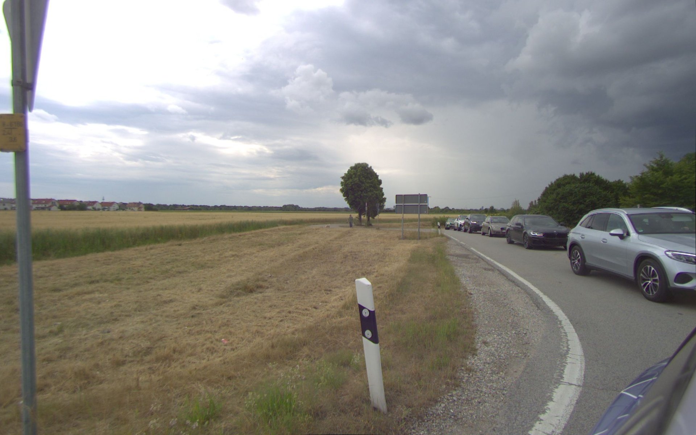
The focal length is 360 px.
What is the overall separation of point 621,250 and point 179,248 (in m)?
14.9

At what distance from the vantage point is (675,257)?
5843mm

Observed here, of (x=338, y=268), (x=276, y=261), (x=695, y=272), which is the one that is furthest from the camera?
(x=276, y=261)

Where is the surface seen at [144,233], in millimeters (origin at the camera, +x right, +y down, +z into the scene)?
(-10300, 1020, 18643)

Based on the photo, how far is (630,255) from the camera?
6.88 m

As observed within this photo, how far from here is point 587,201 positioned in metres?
45.5

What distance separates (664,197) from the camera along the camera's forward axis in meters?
28.4

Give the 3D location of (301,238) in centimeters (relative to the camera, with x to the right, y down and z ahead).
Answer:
(-258, 149, 2220)

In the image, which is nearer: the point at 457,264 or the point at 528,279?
the point at 528,279

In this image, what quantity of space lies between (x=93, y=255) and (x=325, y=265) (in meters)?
8.64

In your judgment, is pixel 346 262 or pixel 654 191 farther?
pixel 654 191

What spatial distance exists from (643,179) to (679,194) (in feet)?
8.58

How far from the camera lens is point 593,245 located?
8.43 metres

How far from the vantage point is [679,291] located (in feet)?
19.2

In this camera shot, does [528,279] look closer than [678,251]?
No

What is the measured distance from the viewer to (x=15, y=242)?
1197 cm

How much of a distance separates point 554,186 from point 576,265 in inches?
2134

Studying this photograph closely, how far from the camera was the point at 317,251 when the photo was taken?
1442 centimetres

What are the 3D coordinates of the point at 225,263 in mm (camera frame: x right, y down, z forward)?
(-3874, 1591, 11830)

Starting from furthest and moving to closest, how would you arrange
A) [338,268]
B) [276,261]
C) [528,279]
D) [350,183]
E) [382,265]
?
1. [350,183]
2. [276,261]
3. [382,265]
4. [338,268]
5. [528,279]

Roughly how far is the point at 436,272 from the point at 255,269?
5042 mm

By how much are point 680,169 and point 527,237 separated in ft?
72.7

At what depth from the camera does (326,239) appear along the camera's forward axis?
21.8 meters
